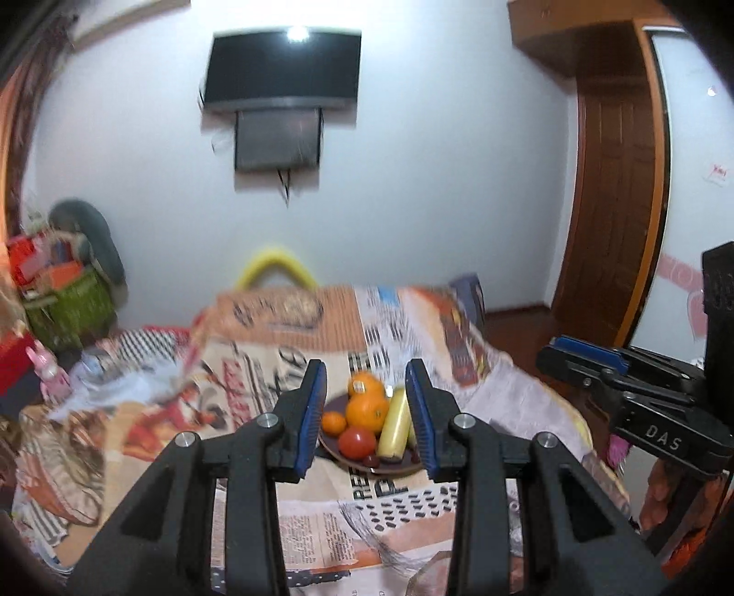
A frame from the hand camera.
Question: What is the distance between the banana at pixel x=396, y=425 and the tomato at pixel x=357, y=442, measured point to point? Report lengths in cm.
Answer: roughly 5.7 cm

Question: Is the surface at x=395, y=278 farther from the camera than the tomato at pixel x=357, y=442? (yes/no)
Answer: yes

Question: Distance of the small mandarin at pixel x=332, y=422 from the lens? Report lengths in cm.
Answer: Its depth is about 35.7 cm.

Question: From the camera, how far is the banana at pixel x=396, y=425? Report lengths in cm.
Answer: It's roughly 33.8 cm from the lens.

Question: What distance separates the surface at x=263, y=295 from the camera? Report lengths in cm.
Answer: Around 67.8 cm.

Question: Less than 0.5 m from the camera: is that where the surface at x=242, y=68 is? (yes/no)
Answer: no

